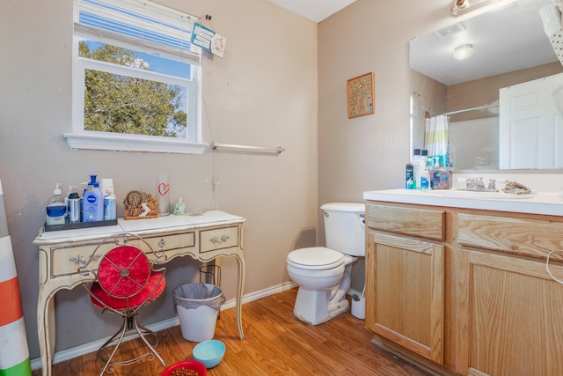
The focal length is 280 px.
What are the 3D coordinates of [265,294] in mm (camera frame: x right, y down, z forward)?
(-140, 916, 2408)

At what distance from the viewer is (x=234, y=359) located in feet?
5.23

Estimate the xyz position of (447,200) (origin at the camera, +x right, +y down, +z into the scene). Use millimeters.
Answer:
(786, 58, 1326)

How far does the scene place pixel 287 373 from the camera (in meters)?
1.49

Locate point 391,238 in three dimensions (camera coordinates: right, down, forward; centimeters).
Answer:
(61, 28, 155)

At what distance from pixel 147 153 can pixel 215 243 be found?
2.48 ft

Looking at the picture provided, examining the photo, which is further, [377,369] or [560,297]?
[377,369]

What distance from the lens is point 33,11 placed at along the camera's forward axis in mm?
1463

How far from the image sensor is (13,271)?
1302mm

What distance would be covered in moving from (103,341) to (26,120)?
132cm

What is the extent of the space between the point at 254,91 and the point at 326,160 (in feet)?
3.00

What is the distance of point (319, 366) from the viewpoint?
1544 mm

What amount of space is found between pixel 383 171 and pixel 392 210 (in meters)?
0.71

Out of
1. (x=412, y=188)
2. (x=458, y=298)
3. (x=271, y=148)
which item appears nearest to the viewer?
(x=458, y=298)

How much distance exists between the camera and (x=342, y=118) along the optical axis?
8.18ft

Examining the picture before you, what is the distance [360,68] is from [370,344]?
81.0 inches

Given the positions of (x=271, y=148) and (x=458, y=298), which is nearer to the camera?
(x=458, y=298)

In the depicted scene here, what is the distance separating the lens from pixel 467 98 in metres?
1.77

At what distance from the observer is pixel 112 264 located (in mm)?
1265

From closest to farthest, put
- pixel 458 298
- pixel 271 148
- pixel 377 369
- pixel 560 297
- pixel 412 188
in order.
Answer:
1. pixel 560 297
2. pixel 458 298
3. pixel 377 369
4. pixel 412 188
5. pixel 271 148

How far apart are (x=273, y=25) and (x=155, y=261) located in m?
2.10

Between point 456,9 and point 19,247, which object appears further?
point 456,9

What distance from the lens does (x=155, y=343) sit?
1719 mm
